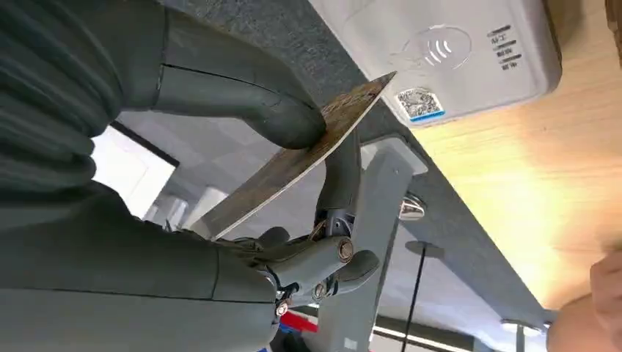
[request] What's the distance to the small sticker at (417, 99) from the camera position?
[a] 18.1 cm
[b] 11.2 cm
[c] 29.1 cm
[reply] a
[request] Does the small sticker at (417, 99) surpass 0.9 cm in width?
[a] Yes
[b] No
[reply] a
